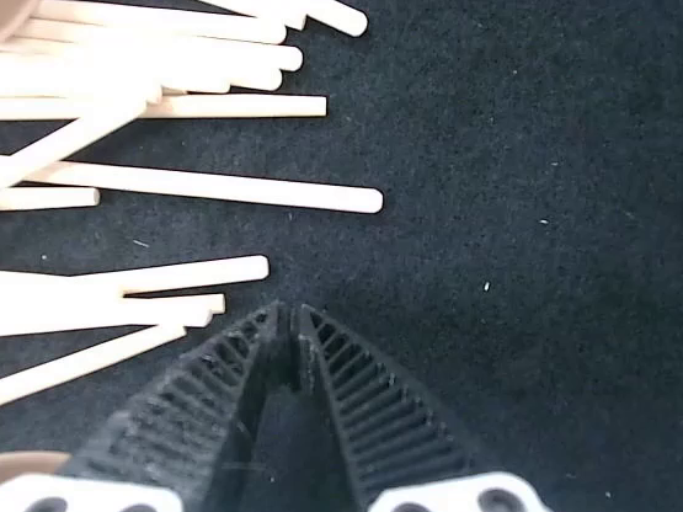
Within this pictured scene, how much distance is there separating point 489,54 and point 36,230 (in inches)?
5.01

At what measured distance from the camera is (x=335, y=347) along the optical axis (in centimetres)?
11.9

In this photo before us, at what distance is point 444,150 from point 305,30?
0.159 ft

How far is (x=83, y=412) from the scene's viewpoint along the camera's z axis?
145 mm

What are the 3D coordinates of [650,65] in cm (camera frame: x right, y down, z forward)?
(8.0, -4.9, 14.6)

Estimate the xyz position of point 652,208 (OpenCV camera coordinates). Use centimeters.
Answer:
(8.2, -1.3, 15.1)

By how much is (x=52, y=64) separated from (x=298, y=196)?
7.1cm

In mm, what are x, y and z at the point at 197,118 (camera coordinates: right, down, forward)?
(-38, -36, 144)

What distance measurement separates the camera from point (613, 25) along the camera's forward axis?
145mm

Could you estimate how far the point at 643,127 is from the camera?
0.15m

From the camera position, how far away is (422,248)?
151mm

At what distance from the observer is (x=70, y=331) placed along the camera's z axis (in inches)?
5.66

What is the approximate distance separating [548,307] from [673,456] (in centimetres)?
5.4

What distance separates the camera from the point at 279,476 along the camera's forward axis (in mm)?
149

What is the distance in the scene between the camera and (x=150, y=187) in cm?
14.3

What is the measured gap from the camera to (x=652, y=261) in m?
0.15

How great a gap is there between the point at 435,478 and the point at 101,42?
0.423 ft

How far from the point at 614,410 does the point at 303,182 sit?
10.6 cm
